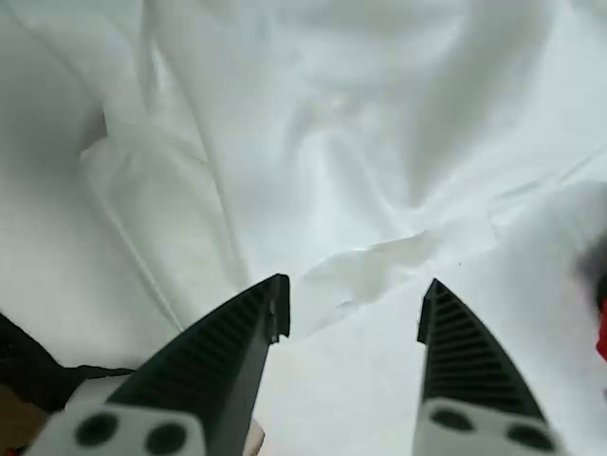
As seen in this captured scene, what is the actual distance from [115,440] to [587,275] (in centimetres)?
20.7

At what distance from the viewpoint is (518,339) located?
0.219 metres

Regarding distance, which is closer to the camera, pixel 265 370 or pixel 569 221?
pixel 569 221

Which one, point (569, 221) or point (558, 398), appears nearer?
point (569, 221)

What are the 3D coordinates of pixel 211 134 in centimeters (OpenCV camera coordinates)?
(-4.2, -4.0, 18.1)

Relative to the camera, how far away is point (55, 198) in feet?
0.647

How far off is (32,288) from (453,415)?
0.726 ft

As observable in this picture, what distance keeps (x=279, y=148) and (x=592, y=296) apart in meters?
0.164

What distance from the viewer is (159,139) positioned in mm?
183

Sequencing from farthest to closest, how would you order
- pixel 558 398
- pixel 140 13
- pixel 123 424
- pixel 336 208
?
pixel 558 398, pixel 336 208, pixel 140 13, pixel 123 424

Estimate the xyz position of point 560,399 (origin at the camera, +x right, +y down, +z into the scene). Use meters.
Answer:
(0.136, 0.094, 0.235)

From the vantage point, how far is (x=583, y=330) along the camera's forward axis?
0.214 m

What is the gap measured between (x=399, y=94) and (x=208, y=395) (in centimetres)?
13.3

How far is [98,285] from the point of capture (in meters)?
0.217

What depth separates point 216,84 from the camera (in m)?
0.171

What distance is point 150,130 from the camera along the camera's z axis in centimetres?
18.1

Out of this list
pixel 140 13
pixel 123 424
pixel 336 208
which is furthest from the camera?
pixel 336 208

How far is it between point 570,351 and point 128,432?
0.223m

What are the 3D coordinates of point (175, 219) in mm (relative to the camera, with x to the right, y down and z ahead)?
(-63, -4, 199)

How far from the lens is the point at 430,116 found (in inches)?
6.80

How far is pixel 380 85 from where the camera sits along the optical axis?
6.65 inches

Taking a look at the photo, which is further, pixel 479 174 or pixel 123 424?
pixel 479 174
